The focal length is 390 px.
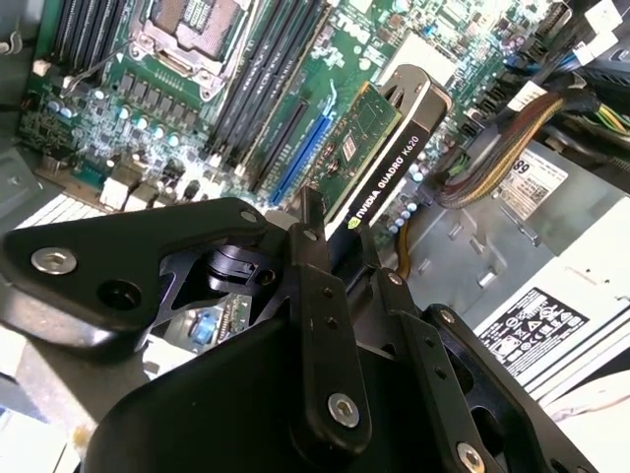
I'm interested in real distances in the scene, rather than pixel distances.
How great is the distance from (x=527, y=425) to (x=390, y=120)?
8.8 centimetres

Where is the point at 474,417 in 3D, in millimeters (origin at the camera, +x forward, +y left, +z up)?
(98, -41, -46)

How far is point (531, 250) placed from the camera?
23.1cm

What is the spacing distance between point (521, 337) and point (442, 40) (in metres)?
0.216

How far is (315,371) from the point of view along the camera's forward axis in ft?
0.223

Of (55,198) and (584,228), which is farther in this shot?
(55,198)

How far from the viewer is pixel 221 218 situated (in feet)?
0.330

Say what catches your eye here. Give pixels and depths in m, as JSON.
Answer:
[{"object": "gpu", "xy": [379, 152], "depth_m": 0.122}]

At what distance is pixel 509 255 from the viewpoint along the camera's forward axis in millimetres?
243

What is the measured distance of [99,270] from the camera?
68 millimetres

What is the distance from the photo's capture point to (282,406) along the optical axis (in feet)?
0.219

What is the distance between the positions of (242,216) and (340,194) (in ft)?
0.122

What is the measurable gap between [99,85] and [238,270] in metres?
0.267

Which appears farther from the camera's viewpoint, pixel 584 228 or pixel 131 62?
pixel 131 62

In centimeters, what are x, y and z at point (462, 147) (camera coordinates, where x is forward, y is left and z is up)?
(32.3, -12.3, 7.4)

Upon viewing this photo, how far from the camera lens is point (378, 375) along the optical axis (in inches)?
3.28

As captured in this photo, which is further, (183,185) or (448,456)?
(183,185)

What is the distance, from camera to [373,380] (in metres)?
0.081
